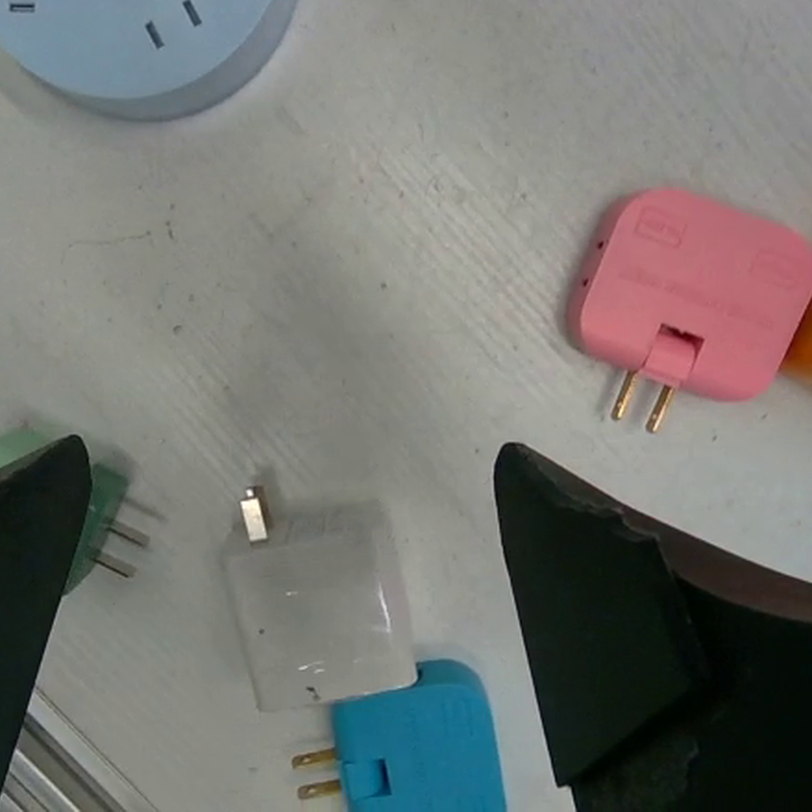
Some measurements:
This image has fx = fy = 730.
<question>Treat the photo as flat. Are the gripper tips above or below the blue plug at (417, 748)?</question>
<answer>Above</answer>
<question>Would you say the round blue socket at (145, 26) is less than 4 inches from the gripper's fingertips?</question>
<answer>Nope</answer>
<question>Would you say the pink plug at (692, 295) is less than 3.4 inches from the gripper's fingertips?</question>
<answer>Nope</answer>
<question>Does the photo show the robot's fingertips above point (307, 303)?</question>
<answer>Nope</answer>
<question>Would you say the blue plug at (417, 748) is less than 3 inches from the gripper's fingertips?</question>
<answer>Nope</answer>
